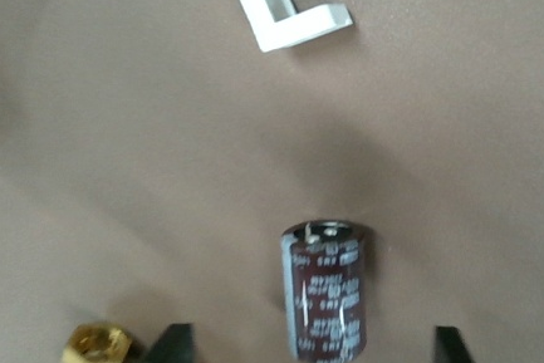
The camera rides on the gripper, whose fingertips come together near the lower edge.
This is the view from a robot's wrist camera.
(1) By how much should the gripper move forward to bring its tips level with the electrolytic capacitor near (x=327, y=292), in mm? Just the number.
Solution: 6
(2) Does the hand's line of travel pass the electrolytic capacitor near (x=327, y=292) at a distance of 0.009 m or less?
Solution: no
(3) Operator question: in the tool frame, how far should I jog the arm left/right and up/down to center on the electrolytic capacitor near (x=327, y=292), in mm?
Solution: right by 5 / up by 21
